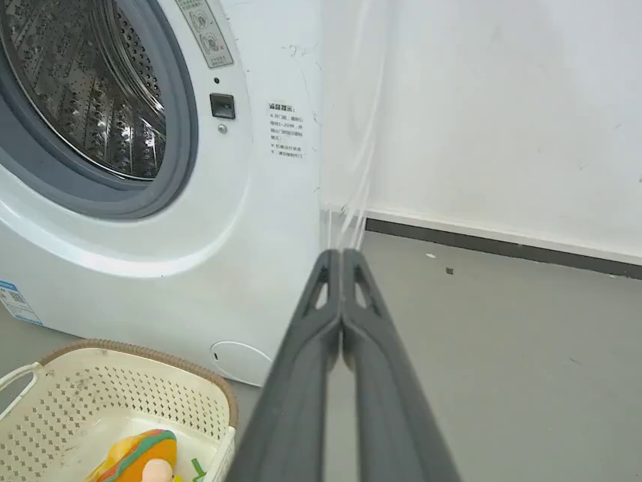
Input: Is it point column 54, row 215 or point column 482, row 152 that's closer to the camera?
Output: point column 54, row 215
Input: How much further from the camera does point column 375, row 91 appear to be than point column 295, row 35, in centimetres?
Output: 37.4 cm
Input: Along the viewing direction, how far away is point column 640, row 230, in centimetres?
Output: 79.7 cm
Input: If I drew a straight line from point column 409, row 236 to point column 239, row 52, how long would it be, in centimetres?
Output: 73.8 cm
